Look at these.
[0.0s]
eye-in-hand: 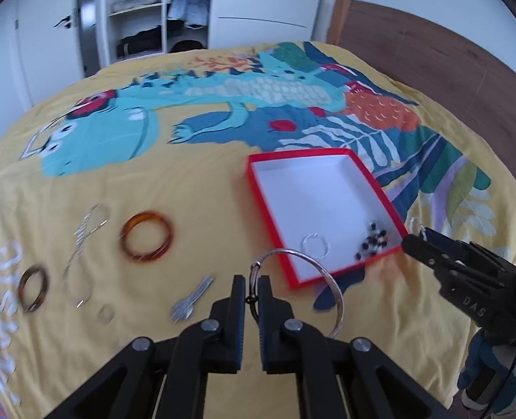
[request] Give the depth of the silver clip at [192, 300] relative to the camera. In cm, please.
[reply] 23.4
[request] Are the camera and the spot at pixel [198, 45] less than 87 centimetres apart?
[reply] Nope.
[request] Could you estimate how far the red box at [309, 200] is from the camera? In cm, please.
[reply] 34.7
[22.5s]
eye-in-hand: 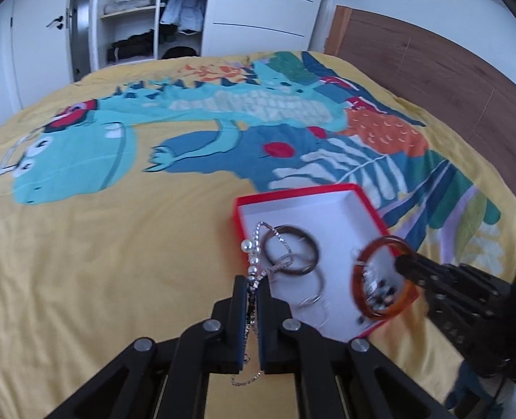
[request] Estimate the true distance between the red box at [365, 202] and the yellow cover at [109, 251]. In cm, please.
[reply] 37.3
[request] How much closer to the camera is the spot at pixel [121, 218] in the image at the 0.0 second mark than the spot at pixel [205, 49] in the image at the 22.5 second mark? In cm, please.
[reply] 79.6
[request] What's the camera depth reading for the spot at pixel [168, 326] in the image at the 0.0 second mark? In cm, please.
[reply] 21.0
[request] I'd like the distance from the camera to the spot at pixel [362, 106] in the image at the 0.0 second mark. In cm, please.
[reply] 57.5
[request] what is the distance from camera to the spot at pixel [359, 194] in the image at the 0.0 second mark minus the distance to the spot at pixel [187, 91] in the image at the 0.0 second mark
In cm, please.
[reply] -18.8
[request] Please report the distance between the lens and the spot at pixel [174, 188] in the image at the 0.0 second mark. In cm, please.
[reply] 32.9
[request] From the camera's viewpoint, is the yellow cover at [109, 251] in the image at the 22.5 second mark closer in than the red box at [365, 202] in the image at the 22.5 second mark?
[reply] Yep.
